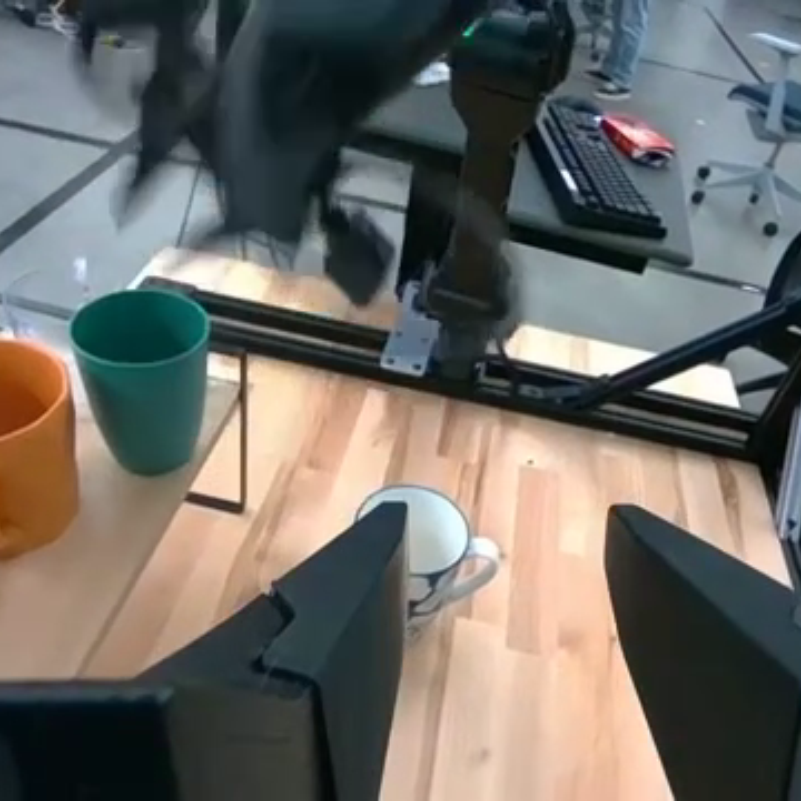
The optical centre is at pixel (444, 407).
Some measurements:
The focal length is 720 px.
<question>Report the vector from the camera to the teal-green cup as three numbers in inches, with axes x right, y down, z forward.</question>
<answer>(-7.8, -1.9, 18.4)</answer>
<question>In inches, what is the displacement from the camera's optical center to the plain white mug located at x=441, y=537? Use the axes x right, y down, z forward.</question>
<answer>(-0.1, 3.8, 21.0)</answer>
